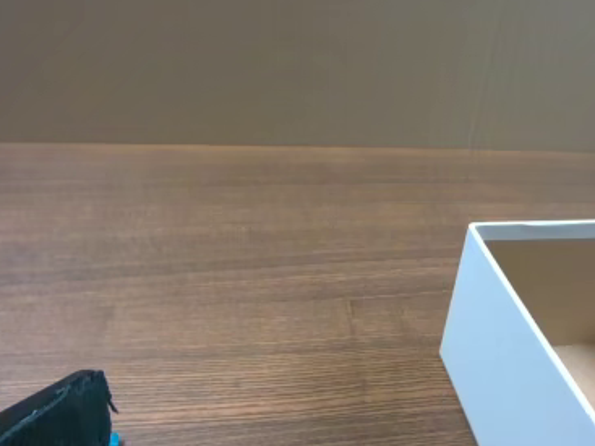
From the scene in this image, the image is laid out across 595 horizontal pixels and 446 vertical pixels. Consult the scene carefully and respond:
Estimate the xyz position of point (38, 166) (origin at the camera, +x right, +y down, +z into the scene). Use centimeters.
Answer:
(-25.3, -5.7, 55.2)

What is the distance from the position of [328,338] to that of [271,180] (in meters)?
0.227

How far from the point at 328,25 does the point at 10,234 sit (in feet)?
1.142

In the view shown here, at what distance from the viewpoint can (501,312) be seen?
0.796ft

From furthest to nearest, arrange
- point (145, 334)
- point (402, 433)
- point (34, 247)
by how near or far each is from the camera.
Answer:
point (34, 247) → point (145, 334) → point (402, 433)

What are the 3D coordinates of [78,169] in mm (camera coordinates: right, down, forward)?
(-214, -54, 551)

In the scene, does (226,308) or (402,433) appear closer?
(402,433)

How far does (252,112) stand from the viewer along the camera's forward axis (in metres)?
0.590

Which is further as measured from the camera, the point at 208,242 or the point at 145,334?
the point at 208,242

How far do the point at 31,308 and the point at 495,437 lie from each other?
30.3 cm

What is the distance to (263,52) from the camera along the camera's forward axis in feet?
1.818

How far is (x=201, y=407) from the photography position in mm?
304

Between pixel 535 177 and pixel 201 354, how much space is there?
0.420m

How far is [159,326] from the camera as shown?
359 mm

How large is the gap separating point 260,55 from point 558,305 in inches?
15.25

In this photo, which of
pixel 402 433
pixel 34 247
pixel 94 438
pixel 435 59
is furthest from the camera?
pixel 435 59

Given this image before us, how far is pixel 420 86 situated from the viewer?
0.581 meters

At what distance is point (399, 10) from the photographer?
0.534m

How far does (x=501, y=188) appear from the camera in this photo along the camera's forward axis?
21.28 inches

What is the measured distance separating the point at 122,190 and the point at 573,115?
0.519 metres

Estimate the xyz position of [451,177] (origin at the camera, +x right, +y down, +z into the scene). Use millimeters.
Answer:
(169, -50, 559)

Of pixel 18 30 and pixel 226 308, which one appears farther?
pixel 18 30

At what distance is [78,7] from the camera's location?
52.6 cm
